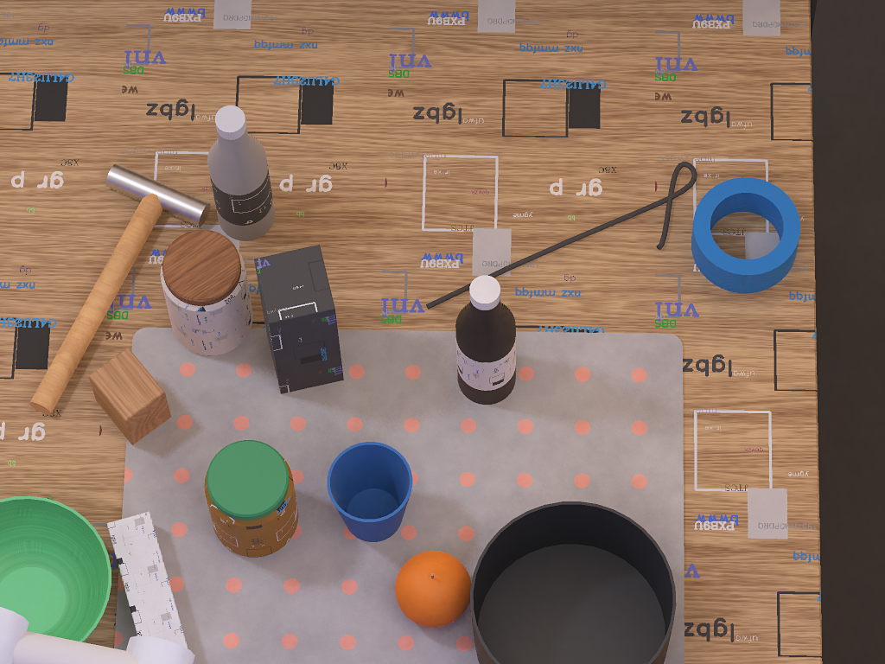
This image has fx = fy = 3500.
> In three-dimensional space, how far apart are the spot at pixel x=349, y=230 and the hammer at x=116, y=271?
That's roughly 0.8 ft.
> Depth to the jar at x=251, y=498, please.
Roughly 11.3 ft.
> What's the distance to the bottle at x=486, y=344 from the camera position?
It's 11.4 ft away.
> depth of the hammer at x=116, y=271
The depth is 11.9 ft.
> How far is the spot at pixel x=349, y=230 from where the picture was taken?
Roughly 12.1 ft from the viewpoint.
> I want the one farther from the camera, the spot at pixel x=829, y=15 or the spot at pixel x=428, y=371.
The spot at pixel x=829, y=15 is deeper.
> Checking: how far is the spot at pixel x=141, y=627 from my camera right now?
It's about 11.4 ft away.
